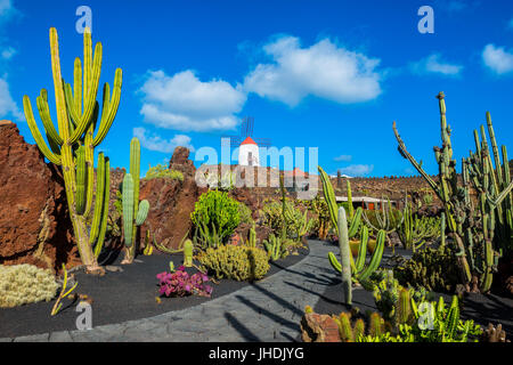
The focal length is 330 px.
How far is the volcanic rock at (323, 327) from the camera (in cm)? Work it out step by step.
Opposite edges: (300, 327), (338, 327)
Physical size ~ 36.8 cm
Size in the image = 338 - 300 = 38 px
Depth = focal length * physical size / size in the image = 330 * 36.8 / 38 = 319.6 cm
